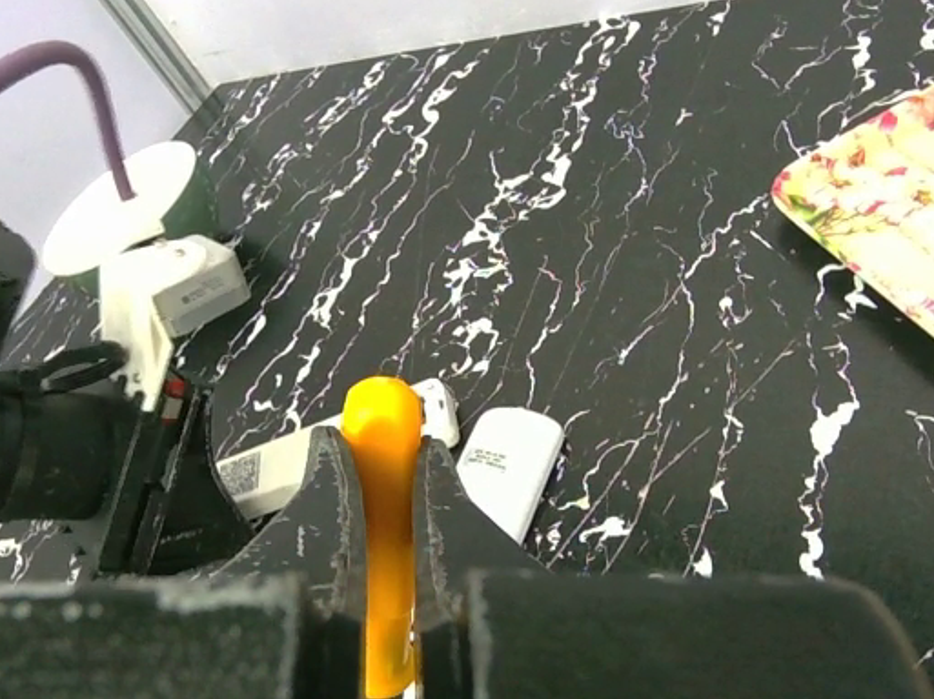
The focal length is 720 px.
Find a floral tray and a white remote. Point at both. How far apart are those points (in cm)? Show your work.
Floral tray: pixel (889, 193), depth ≈ 34.9 cm
White remote: pixel (514, 446), depth ≈ 33.8 cm
Difference across the image ≈ 22.5 cm
Depth difference = 34.9 - 33.8 = 1.1 cm
Distance = sqrt(difference across the image^2 + depth difference^2) = sqrt(22.5^2 + 1.1^2) = 22.5 cm
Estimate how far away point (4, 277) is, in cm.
22.8
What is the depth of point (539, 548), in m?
0.32
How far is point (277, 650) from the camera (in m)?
0.04
